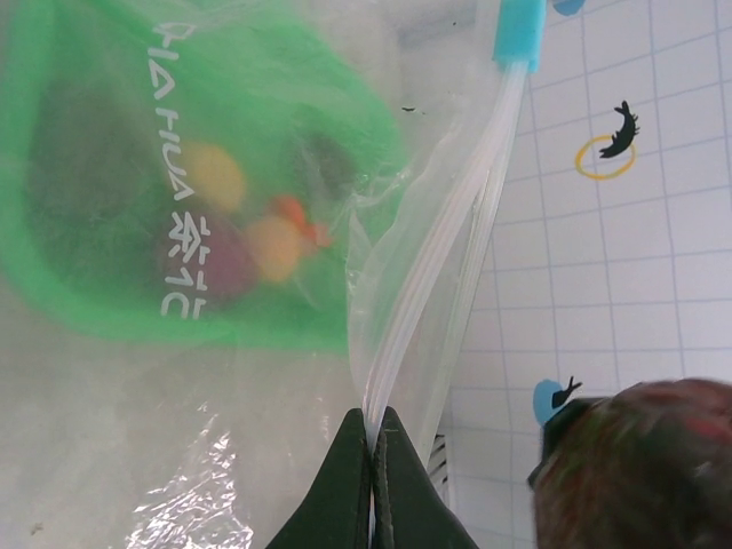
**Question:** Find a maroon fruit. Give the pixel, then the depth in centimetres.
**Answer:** [641, 468], 18.3 cm

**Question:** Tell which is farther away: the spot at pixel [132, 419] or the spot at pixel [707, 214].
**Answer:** the spot at pixel [707, 214]

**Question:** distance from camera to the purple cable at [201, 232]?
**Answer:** I can't spot any purple cable.

